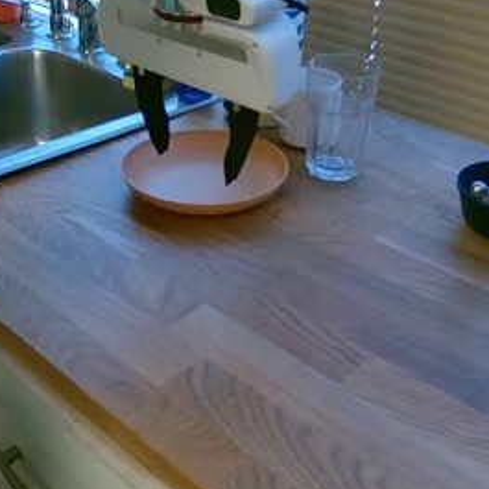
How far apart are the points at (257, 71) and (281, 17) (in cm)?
4.5
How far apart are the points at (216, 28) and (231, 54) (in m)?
0.03
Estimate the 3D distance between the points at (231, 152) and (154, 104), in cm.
9.3
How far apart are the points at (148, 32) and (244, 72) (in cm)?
10.3
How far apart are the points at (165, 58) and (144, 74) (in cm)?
4.5
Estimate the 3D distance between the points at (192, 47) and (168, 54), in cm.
3.1
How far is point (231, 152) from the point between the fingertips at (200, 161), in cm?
6.0
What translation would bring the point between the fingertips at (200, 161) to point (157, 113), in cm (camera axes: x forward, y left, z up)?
-1.6, 4.0, 4.4
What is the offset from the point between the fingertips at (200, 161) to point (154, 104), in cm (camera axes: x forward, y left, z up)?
-2.0, 4.3, 5.2
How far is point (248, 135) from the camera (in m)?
0.65
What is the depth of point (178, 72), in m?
0.64
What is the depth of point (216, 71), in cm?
60.5
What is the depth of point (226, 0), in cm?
54.1
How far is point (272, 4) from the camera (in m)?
0.54
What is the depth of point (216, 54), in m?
0.59
